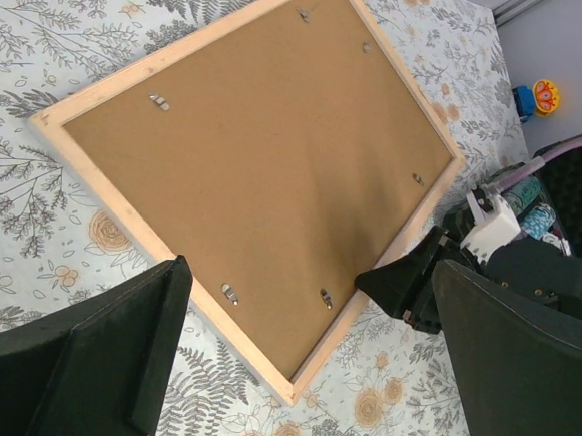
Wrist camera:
- Project the fingertip-to-floral desk cloth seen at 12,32 vector onto the approach axis: how long is it in inches? Answer in JSON.
- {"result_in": 10.1}
- How far apart sideways are the gripper tips and the brown board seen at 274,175, and in what direction in inches? Answer in JSON. Positive means left.
- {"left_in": 1.7}
- Which side of the fingers is the small metal clip seen at 227,290 on, and how far over in inches? Answer in JSON. Use signs: + is left.
- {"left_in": 3.2}
- What's the distance to the brown board from the camera position in inches? Answer in JSON.
- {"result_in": 18.1}
- how far sideways is the floral desk cloth from the tool tip
Measure in inches. Answer in JSON. Count left as positive.
- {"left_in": 9.8}
- Along the gripper's pointing direction, how far is the fingertip plane from the small metal clip seen at 227,290 in inches? Answer in JSON.
- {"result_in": 4.8}
